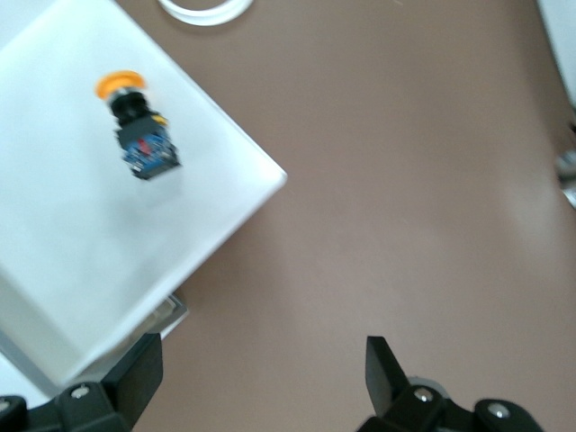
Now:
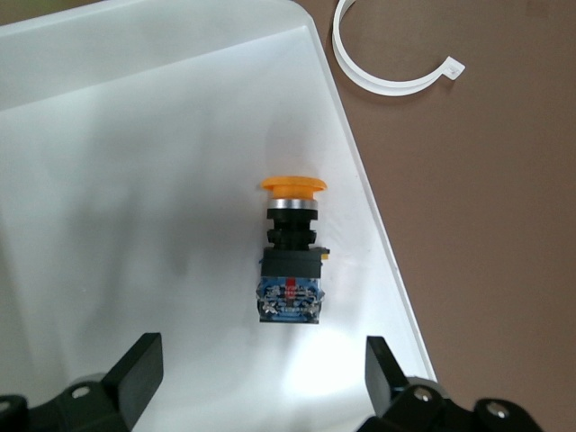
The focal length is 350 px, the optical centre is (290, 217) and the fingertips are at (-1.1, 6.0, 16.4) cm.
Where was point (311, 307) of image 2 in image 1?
[164, 152]
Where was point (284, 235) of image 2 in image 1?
[123, 116]
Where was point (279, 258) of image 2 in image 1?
[127, 132]
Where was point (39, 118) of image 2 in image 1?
out of view
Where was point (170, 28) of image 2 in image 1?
out of view
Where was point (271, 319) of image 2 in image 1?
[143, 172]
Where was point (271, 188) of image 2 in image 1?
[102, 92]
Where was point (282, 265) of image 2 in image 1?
[130, 135]
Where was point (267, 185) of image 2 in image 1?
[99, 91]
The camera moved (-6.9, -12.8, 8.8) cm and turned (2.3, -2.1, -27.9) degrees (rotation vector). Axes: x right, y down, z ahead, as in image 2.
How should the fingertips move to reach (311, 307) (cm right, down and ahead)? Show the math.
Same point in image 1: (164, 152)
Lens distortion: small
Corrected for the turn = (164, 152) rotated by (-2.3, 2.1, 27.9) degrees = (220, 119)
Parallax in y = 119 - 307 = -188 px
Pixels from centre = 119 - 217 = -98 px
Depth = (focal length * move down - pixels from centre * move ahead) / parallax = (350 * (-12.8) - (-98) * 8.8) / (-188) = (-4480 - (-862.4)) / (-188) = -3617.6 / (-188) = 19.2 cm
Right of the camera = (x - centre x) * depth / focal length = (311 - 290) * 19.2 / 350 = 1.2 cm
Down from the camera = (y - centre y) * depth / focal length = (307 - 217) * 19.2 / 350 = 4.9 cm
From the fingertips = (right, down, depth) - fingertips = (1.2, 4.9, 19.2) - (-1.1, 6.0, 16.4) = (2.3, -1.1, 2.8) cm
Between the fingers? no
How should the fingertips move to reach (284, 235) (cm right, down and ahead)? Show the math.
Same point in image 1: (123, 116)
Lens distortion: small
Corrected for the turn = (123, 116) rotated by (-2.3, 2.1, 27.9) degrees = (201, 71)
Parallax in y = 71 - 235 = -164 px
Pixels from centre = 71 - 217 = -146 px
Depth = (focal length * move down - pixels from centre * move ahead) / parallax = (350 * (-12.8) - (-146) * 8.8) / (-164) = (-4480 - (-1284.8)) / (-164) = -3195.2 / (-164) = 19.5 cm
Right of the camera = (x - centre x) * depth / focal length = (284 - 290) * 19.5 / 350 = -0.3 cm
Down from the camera = (y - centre y) * depth / focal length = (235 - 217) * 19.5 / 350 = 1.0 cm
From the fingertips = (right, down, depth) - fingertips = (-0.3, 1.0, 19.5) - (-1.1, 6.0, 16.4) = (0.8, -5.0, 3.1) cm
Between the fingers? no
